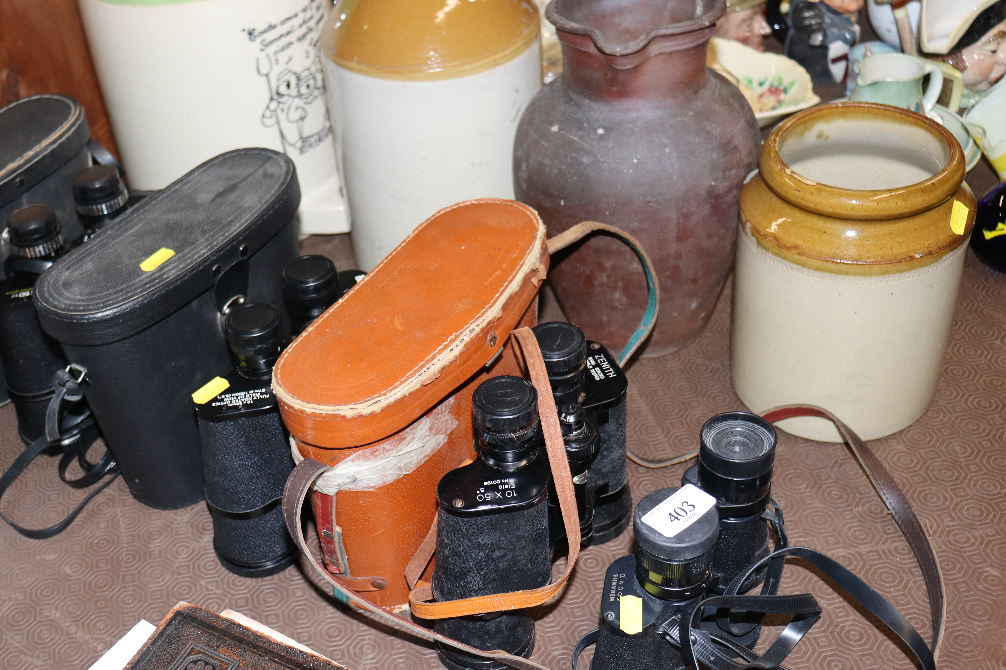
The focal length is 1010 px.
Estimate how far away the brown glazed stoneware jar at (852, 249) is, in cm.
95.2
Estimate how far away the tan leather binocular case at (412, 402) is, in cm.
83.7
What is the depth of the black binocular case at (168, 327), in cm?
97.0
